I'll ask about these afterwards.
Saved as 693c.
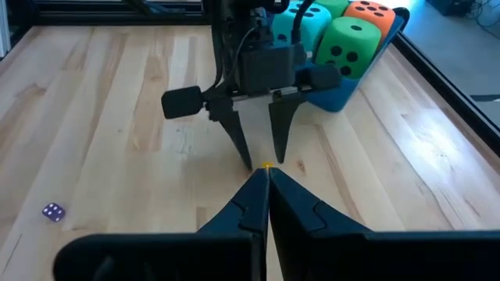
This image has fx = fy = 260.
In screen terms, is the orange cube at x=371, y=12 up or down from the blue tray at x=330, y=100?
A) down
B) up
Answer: B)
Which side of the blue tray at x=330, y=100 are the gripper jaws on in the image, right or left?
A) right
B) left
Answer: B)
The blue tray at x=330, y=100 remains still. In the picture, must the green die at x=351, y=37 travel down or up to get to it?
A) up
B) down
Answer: B)
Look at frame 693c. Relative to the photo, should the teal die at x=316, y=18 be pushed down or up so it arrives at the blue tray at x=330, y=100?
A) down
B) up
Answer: A)
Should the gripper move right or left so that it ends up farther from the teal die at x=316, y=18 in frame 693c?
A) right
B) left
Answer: B)
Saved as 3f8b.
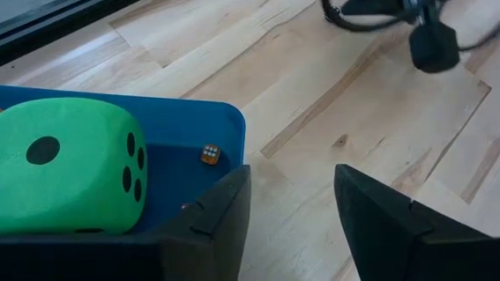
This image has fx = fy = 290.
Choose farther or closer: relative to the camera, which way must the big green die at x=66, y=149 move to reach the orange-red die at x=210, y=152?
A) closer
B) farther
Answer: B)
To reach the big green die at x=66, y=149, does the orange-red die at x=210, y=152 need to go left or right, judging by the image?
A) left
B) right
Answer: A)
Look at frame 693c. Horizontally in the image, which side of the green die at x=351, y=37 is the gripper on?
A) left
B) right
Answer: A)
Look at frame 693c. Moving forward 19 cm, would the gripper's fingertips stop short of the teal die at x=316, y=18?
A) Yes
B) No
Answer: A)
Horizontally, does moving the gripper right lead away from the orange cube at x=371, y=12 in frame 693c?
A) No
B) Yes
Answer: A)
